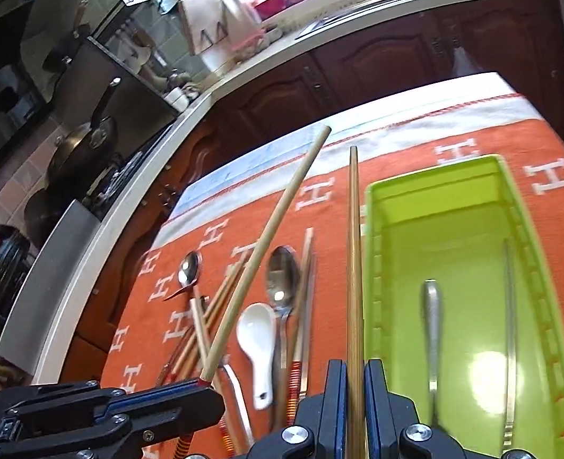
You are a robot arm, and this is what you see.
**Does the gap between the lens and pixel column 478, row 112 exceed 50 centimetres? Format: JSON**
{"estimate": false}

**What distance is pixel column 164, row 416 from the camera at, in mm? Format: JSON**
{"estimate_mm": 113}

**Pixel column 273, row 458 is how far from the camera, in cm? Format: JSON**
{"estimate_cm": 6.3}

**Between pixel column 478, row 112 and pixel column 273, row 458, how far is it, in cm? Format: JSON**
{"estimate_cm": 43.2}

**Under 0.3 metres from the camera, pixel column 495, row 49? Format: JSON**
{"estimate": false}

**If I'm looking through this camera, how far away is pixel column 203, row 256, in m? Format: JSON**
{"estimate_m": 0.461}

